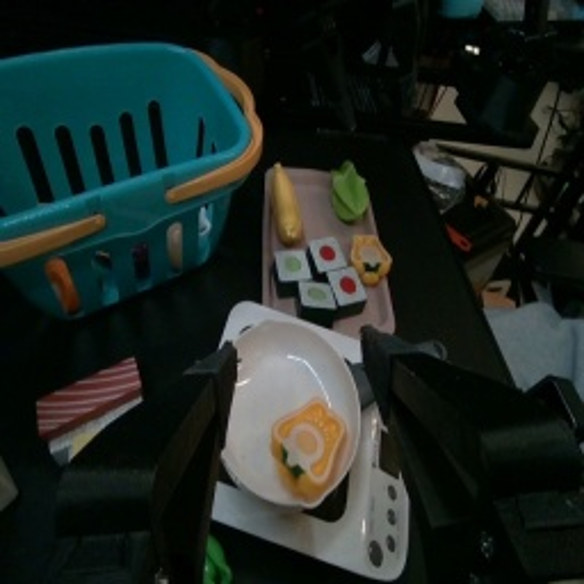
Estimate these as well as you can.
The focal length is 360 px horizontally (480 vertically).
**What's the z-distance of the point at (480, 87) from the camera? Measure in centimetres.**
70.5

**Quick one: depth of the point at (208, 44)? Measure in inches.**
20.3

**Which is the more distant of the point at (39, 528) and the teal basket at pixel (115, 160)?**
teal basket at pixel (115, 160)

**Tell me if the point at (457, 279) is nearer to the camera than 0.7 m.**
Yep

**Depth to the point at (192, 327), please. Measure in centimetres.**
37.7

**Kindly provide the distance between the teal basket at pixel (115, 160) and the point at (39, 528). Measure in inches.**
11.4

